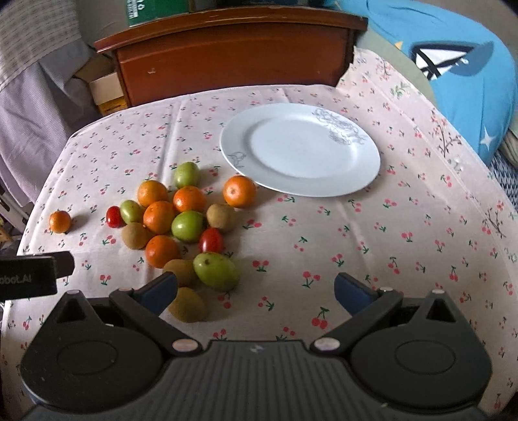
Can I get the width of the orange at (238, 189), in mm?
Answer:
33 mm
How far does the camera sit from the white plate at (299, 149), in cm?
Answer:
29.5 cm
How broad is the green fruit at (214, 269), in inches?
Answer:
1.5 in
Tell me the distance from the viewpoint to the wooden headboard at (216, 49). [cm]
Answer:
34.5 cm
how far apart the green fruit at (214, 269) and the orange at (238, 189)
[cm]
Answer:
8.9 cm
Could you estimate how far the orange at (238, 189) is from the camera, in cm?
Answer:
23.3 cm
